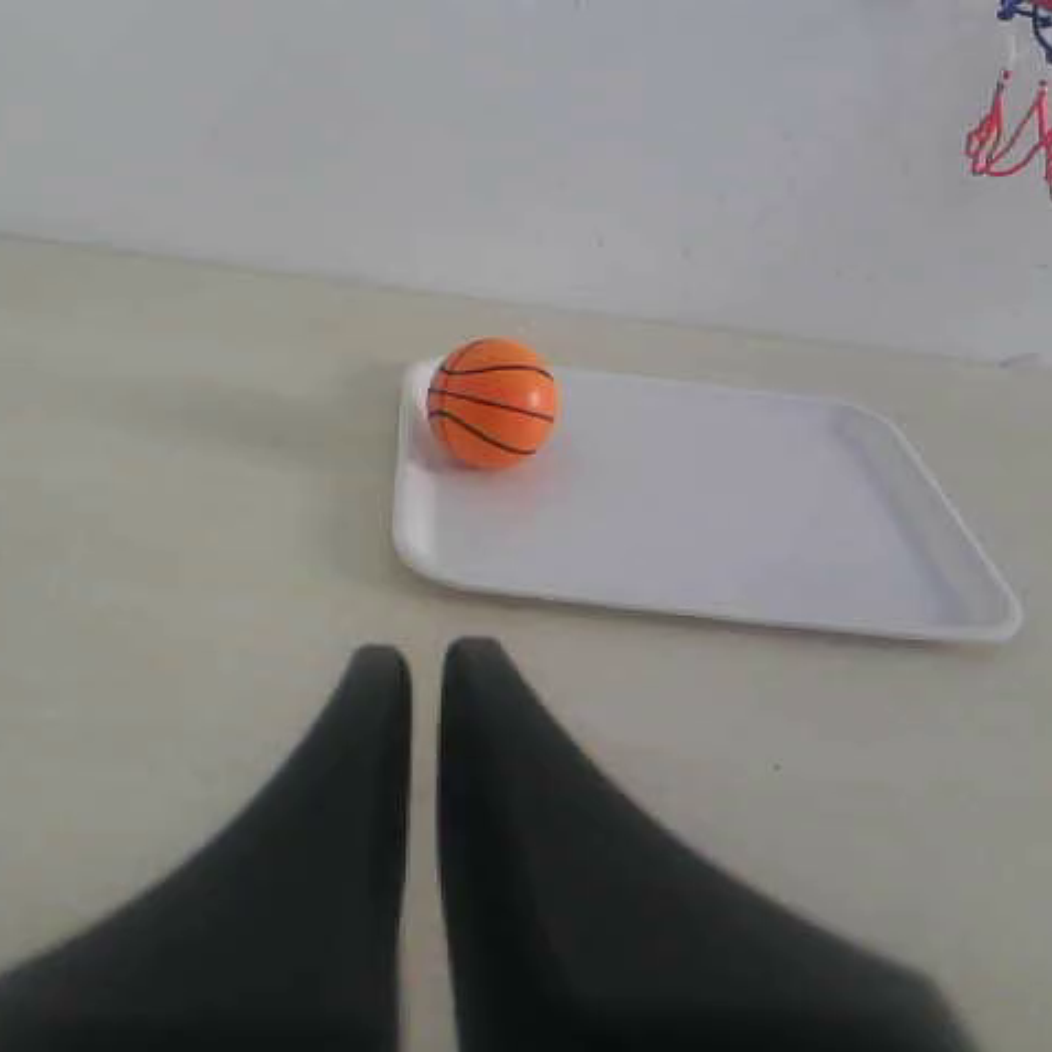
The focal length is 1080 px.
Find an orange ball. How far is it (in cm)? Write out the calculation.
Position in the image: (490, 406)
Endpoints: (492, 338), (492, 468)
Size in the image = 468 - 338 = 130 px
Actual size ≈ 5.9 cm
Distance = focal length * actual size / size in the image = 1080 * 5.9 / 130 = 49.0 cm
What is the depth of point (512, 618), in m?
0.42
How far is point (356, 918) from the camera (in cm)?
6.4
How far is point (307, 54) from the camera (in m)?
0.60
